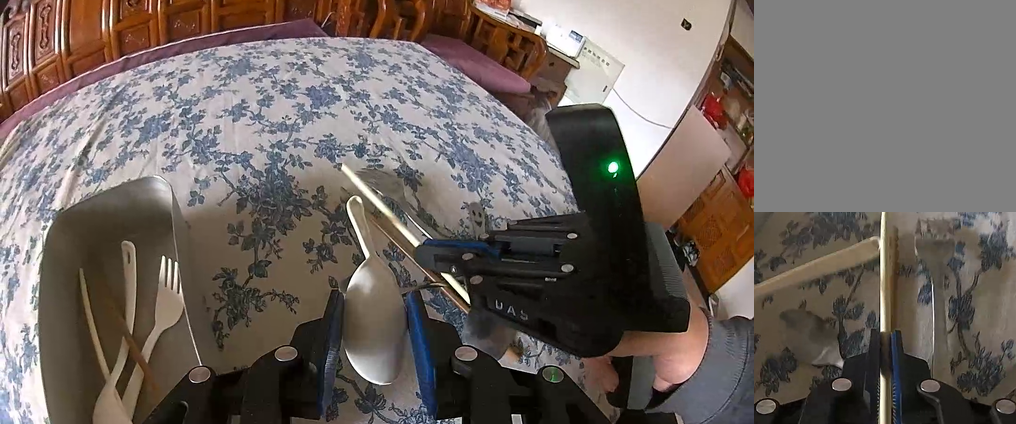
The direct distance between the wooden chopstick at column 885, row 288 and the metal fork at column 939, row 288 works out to 1.6 inches.
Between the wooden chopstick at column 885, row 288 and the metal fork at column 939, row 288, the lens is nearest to the wooden chopstick.
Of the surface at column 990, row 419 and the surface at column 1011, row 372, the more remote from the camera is the surface at column 1011, row 372.
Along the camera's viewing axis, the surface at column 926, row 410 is 3.1 inches out.
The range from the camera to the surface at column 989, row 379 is 4.9 inches.
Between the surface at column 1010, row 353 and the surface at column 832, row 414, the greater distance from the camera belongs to the surface at column 1010, row 353.
